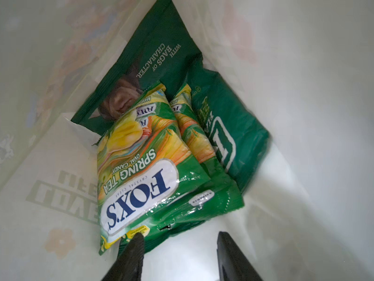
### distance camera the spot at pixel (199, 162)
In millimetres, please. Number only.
148

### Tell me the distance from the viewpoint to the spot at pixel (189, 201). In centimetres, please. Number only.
14.6

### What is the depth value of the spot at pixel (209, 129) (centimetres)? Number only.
19.1

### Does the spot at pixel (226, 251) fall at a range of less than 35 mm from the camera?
no

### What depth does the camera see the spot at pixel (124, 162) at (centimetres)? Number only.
18.1

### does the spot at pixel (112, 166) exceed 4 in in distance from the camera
yes

